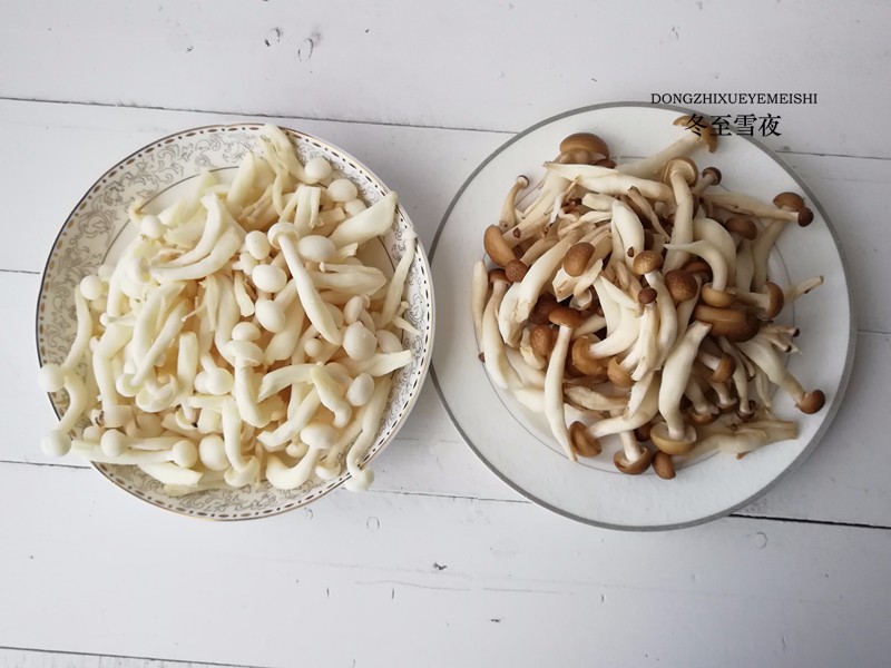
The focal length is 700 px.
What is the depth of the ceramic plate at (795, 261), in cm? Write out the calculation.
Edge pixels: (642, 101), (642, 530)
Real span ~ 22.1 cm
Apparent span = 530 - 101 = 429 px
Distance = focal length * real span / apparent span = 700 * 22.1 / 429 = 36.1 cm
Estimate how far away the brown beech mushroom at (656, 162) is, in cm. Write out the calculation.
Edge pixels: (617, 169), (711, 122)
Real span ~ 5.3 cm
Apparent span = sqrt((711 - 617)**2 + (169 - 122)**2) = 105 px
Distance = focal length * real span / apparent span = 700 * 5.3 / 105 = 35.3 cm
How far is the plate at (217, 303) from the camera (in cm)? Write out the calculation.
Edge pixels: (35, 320), (433, 320)
Real span ~ 20.2 cm
Apparent span = 433 - 35 = 398 px
Distance = focal length * real span / apparent span = 700 * 20.2 / 398 = 35.5 cm
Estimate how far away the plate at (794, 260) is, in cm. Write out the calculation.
Edge pixels: (641, 101), (641, 532)
Real span ~ 22.2 cm
Apparent span = 532 - 101 = 431 px
Distance = focal length * real span / apparent span = 700 * 22.2 / 431 = 36.1 cm
